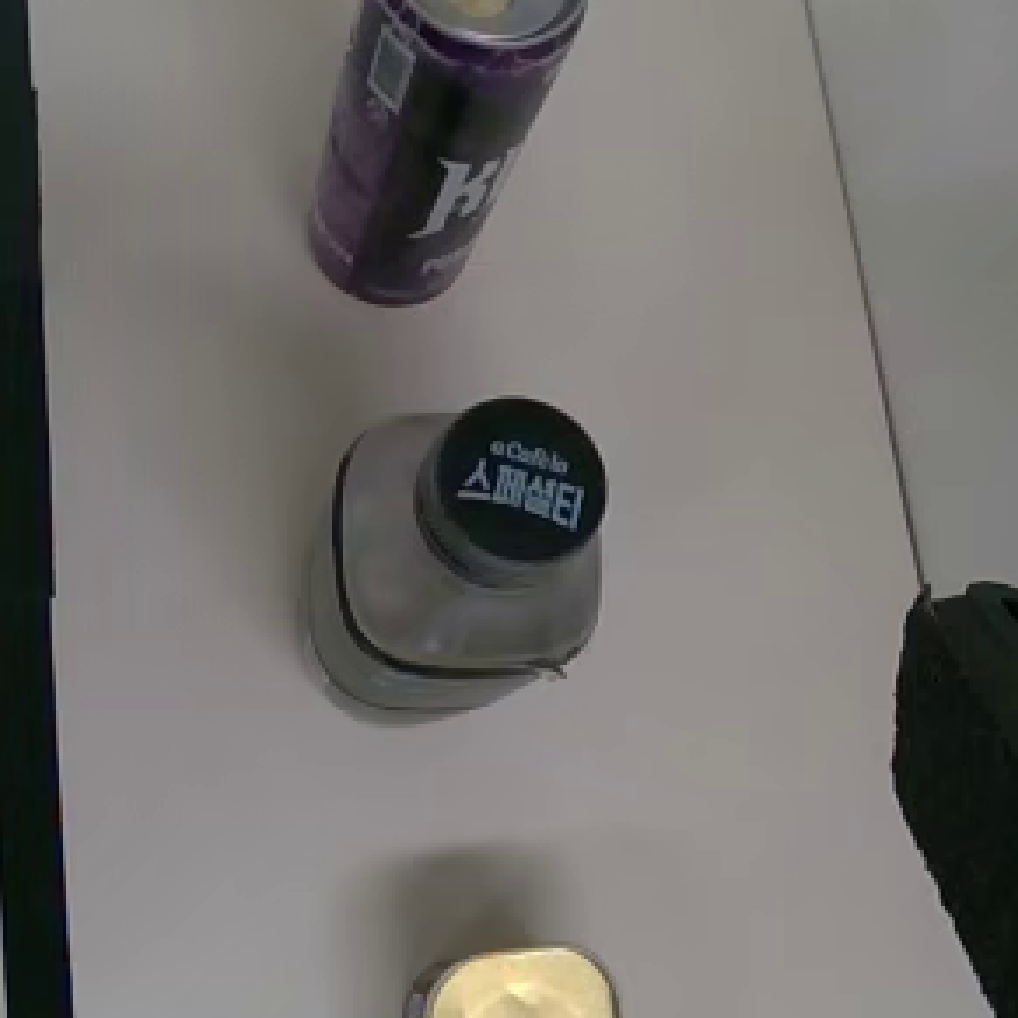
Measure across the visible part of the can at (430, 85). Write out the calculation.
Actual size: about 5.6 cm
Opposite edges: (343, 63), (536, 112)
Apparent size = sqrt((536 - 343)^2 + (112 - 63)^2) = 199 px
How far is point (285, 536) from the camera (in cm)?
44.9
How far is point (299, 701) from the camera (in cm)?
43.6
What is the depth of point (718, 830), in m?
0.461
